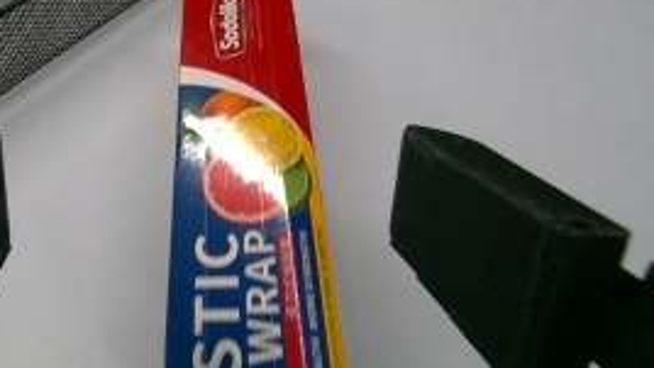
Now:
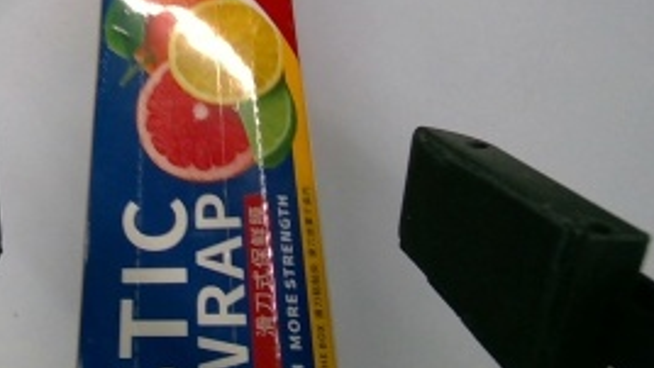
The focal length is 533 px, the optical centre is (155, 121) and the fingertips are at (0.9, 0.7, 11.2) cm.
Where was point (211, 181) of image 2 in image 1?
[253, 222]
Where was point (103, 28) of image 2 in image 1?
[179, 128]
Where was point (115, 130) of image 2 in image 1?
[189, 191]
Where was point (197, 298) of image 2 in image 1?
[246, 296]
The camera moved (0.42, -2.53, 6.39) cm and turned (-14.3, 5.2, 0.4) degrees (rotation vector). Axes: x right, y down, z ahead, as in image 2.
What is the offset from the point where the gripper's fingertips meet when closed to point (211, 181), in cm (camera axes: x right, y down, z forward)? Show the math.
Match in image 1: (253, 222)
Lens distortion: small
With the camera's turn undone = (253, 222) rotated by (14.3, -5.2, -0.4) degrees = (203, 87)
Parallax in y = 87 - 181 = -94 px
Pixels from centre = 87 - 121 = -34 px
Depth = (focal length * move down - pixels from centre * move ahead) / parallax = (533 * (-2.53) - (-34) * 6.39) / (-94) = (-1348.49 - (-217.26)) / (-94) = -1131.23 / (-94) = 12.0 cm
Right of the camera = (x - centre x) * depth / focal length = (211 - 155) * 12.0 / 533 = 1.3 cm
Down from the camera = (y - centre y) * depth / focal length = (181 - 121) * 12.0 / 533 = 1.4 cm
Offset = (right, down, depth) - fingertips = (1.3, 1.4, 12.0) - (0.9, 0.7, 11.2) = (0.4, 0.7, 0.8) cm
Would closing now pinch that exact spot? maybe
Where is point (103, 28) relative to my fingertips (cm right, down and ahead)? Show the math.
Match in image 1: (179, 128)
Lens distortion: small
With the camera's turn undone = (179, 128) rotated by (14.3, -5.2, -0.4) degrees = (130, -8)
Parallax in y = -8 - 28 = -36 px
Pixels from centre = -8 - 121 = -129 px
Depth = (focal length * move down - pixels from centre * move ahead) / parallax = (533 * (-2.53) - (-129) * 6.39) / (-36) = (-1348.49 - (-824.31)) / (-36) = -524.18 / (-36) = 14.6 cm
Right of the camera = (x - centre x) * depth / focal length = (103 - 155) * 14.6 / 533 = -1.4 cm
Down from the camera = (y - centre y) * depth / focal length = (28 - 121) * 14.6 / 533 = -2.5 cm
Offset = (right, down, depth) - fingertips = (-1.4, -2.5, 14.6) - (0.9, 0.7, 11.2) = (-2.3, -3.2, 3.4) cm
Would closing now pinch that exact spot? no
